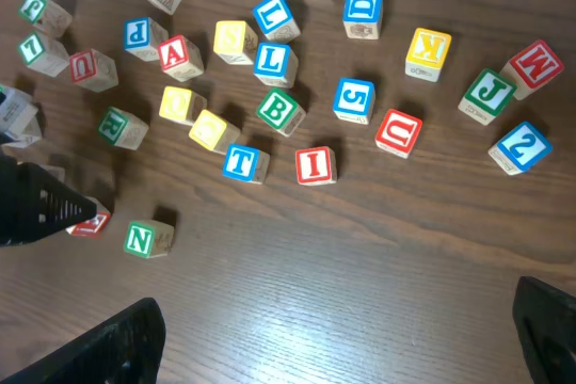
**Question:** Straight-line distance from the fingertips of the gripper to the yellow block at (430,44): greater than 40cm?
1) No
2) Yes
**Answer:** 1

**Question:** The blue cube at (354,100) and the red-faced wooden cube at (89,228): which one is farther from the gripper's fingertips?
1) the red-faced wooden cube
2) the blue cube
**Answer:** 1

